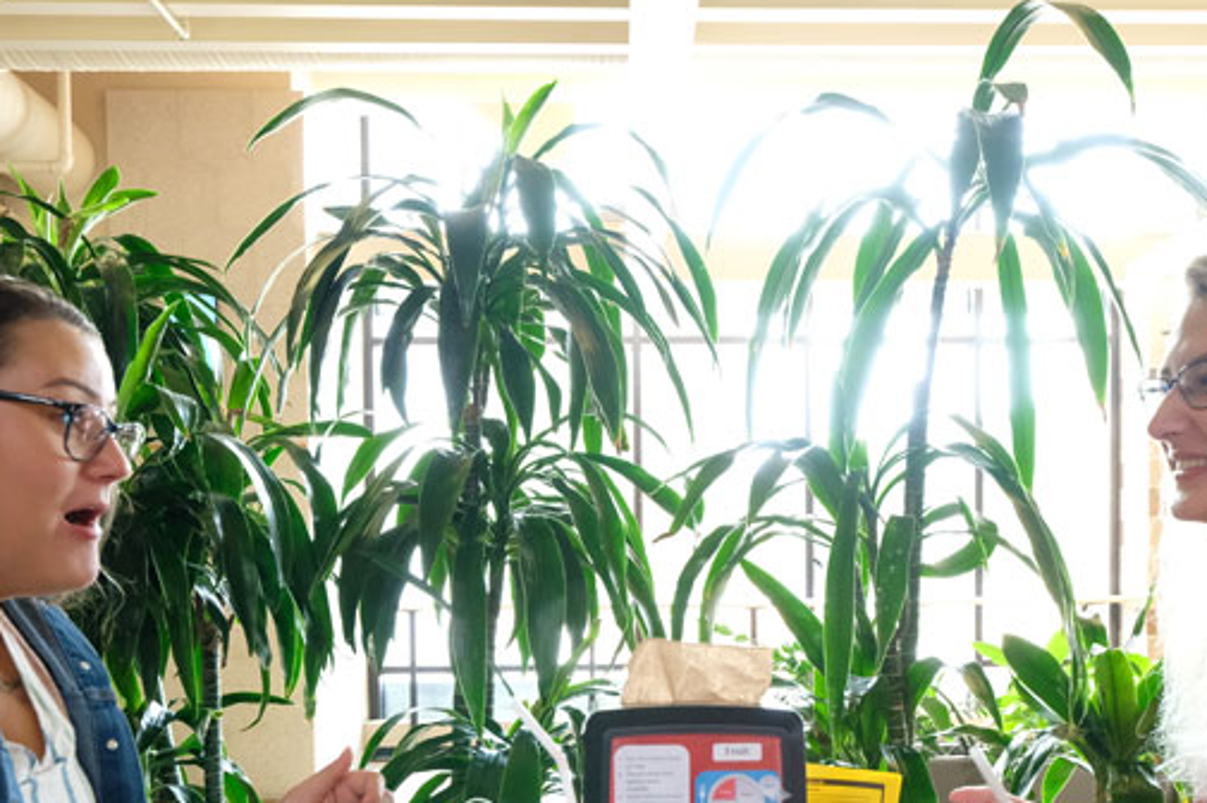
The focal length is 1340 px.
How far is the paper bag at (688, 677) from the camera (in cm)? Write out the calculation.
Opposite edges: (626, 672), (772, 672)
Physical size ≈ 17.7 cm
Size in the image = 772 − 626 = 146 px
Distance from the camera = focal length × physical size ÷ size in the image = 1340 × 17.7 ÷ 146 = 162.5 cm
